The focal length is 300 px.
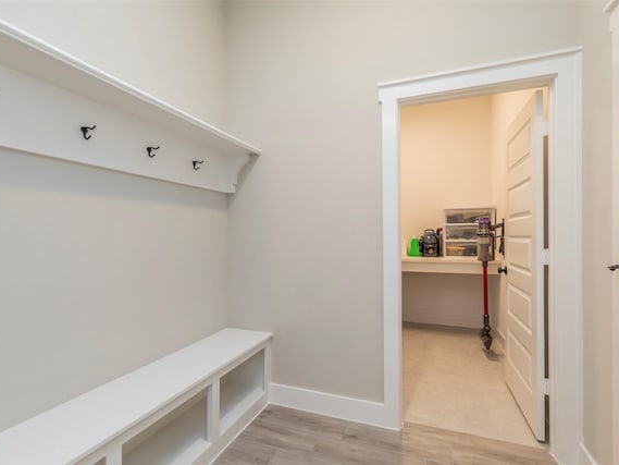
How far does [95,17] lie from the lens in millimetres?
1407

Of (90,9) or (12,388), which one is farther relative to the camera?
(90,9)

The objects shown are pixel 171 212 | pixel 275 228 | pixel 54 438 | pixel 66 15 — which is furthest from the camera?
pixel 275 228

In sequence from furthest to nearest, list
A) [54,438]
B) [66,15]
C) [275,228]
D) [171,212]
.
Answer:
1. [275,228]
2. [171,212]
3. [66,15]
4. [54,438]

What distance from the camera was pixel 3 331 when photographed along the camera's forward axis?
3.57 feet

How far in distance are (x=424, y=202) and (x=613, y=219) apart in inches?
106

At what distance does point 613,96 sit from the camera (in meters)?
1.22

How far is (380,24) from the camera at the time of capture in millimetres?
1857

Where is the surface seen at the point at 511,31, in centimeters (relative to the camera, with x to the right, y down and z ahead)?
(107, -107, 160)

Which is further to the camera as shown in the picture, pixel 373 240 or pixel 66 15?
pixel 373 240

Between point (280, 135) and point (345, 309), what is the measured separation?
126 centimetres

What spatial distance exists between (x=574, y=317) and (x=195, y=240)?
2137 mm

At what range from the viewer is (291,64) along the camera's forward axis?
2090 mm

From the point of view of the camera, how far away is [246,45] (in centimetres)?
223

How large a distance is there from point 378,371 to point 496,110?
3.05m

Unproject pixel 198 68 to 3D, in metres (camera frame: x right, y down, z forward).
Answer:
(-0.74, -1.09, 2.04)

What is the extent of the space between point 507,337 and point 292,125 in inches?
89.3

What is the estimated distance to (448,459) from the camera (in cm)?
158

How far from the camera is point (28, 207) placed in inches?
45.6

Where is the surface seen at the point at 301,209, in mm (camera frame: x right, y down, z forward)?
(-50, -154, 2056)

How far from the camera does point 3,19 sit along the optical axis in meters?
1.11

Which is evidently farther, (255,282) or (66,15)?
(255,282)

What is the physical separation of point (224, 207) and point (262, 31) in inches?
50.5
